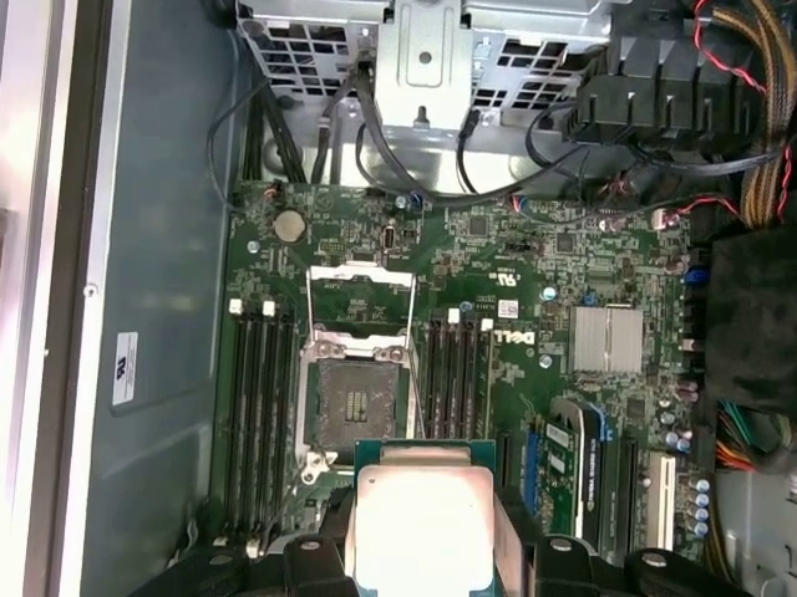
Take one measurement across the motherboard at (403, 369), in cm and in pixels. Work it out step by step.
Actual size ≈ 29.9 cm
Opposite edges: (219, 359), (677, 384)
Apparent size = √((677 - 219)² + (384 - 359)²) = 459 px
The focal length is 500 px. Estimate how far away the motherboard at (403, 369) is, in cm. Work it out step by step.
Depth = focal length · actual size / apparent size = 500 · 29.9 / 459 = 32.6 cm
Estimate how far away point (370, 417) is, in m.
0.316
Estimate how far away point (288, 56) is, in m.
0.287
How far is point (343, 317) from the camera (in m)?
0.321
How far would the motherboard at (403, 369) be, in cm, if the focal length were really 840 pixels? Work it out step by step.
Depth = focal length · actual size / apparent size = 840 · 29.9 / 459 = 54.7 cm
